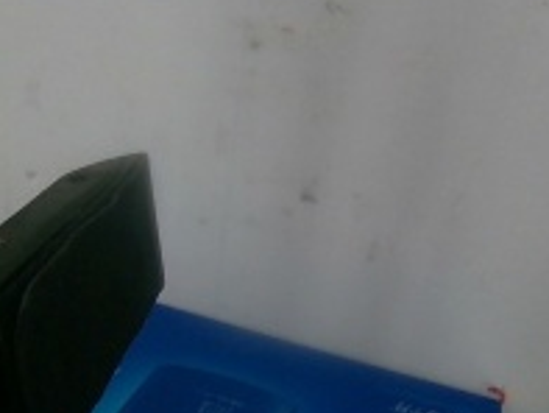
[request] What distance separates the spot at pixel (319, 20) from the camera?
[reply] Roughly 26.6 centimeters from the viewpoint.
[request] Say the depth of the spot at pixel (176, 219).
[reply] It's about 32.2 centimeters away.
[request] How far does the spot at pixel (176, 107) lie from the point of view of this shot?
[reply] 30.3 centimeters.
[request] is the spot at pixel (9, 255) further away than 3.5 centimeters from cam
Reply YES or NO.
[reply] YES
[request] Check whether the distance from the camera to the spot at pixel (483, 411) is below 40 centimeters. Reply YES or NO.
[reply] YES
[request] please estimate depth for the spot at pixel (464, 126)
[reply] Maybe 25.8 centimeters.
